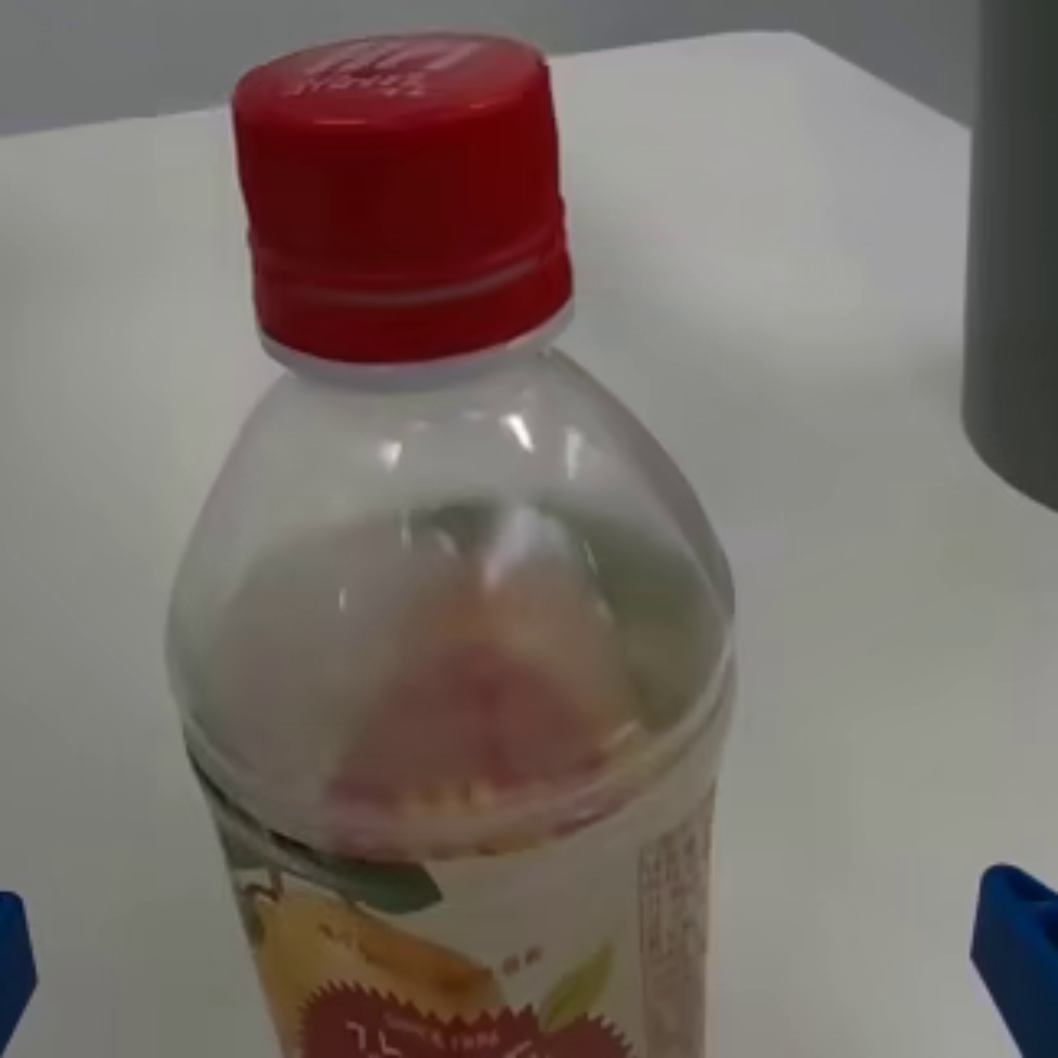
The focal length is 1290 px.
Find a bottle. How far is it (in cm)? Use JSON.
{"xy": [455, 690], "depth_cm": 12.6}
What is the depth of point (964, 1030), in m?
0.27
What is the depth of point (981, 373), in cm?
43.3
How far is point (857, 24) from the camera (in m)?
1.86
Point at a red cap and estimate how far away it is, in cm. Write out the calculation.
Position in the image: (390, 197)
Endpoints: (250, 216), (555, 182)
Size in pixels = √((555 - 250)² + (216 - 182)²) = 307 px
Actual size ≈ 2.8 cm
Distance = focal length · actual size / size in pixels = 1290 · 2.8 / 307 = 11.8 cm
